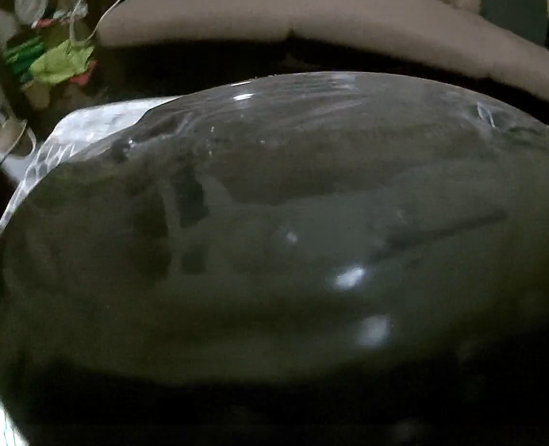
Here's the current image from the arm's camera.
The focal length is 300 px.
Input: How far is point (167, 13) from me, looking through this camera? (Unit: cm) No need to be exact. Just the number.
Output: 62
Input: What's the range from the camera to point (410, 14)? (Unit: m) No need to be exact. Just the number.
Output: 0.63
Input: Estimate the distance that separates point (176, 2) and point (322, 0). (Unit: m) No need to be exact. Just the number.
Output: 0.41
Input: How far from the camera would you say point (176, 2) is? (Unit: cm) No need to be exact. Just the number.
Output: 64
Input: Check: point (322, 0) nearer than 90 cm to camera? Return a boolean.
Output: True
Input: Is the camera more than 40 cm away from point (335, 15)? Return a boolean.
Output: True
